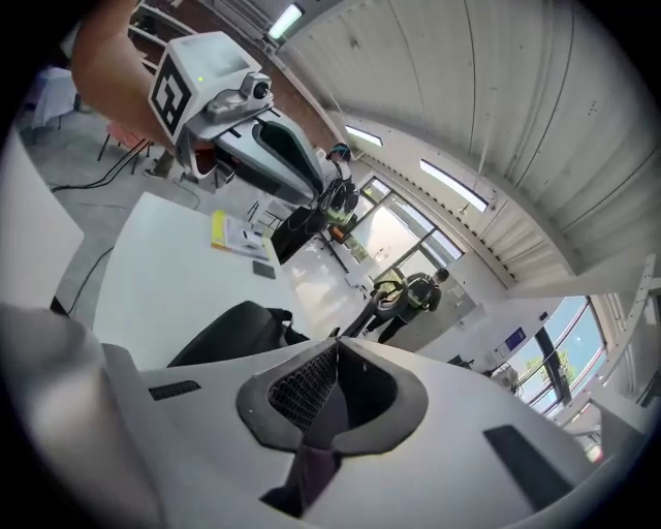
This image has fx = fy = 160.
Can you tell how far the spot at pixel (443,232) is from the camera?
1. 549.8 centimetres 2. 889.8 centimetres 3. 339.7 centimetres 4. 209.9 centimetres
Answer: 3
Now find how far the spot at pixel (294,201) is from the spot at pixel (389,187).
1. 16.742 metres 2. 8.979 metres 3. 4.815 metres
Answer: 3
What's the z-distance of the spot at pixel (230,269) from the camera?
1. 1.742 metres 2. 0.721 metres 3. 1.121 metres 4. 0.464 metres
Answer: 4
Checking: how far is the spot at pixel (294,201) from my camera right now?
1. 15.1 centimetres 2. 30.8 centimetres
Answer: 1
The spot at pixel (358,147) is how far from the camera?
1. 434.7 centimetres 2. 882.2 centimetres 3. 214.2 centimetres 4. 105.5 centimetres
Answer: 1
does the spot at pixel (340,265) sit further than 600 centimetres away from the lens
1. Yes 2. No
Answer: 2
